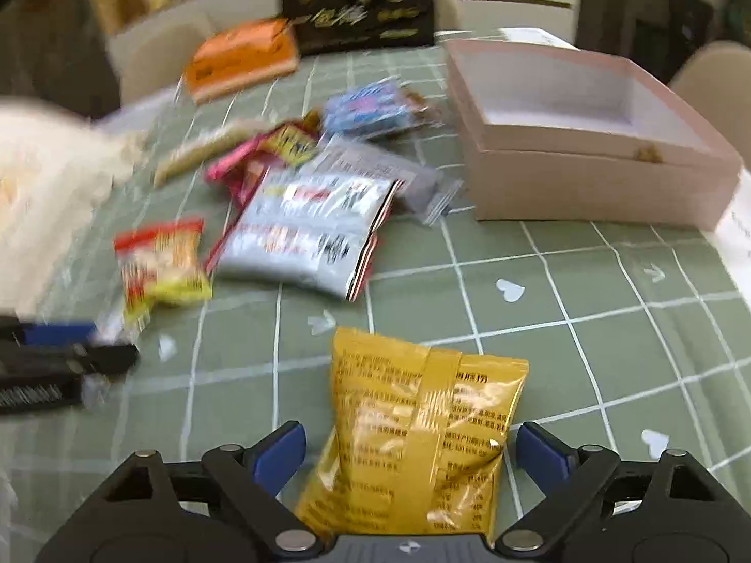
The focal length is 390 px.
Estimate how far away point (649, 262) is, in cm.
20.5
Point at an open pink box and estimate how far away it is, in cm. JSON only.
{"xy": [585, 141], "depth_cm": 17.9}
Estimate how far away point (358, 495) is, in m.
0.127
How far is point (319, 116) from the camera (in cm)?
29.1
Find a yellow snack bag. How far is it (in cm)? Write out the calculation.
Position in the image: (414, 437)
Opposite edges: (333, 428), (501, 463)
Size in pixels = sqrt((501 - 333)^2 + (463 - 428)^2) = 172 px
Real size ≈ 6.4 cm
Distance from the camera = focal length * real size / size in pixels = 390 * 6.4 / 172 = 14.5 cm
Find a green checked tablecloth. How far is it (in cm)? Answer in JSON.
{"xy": [585, 307], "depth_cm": 19.0}
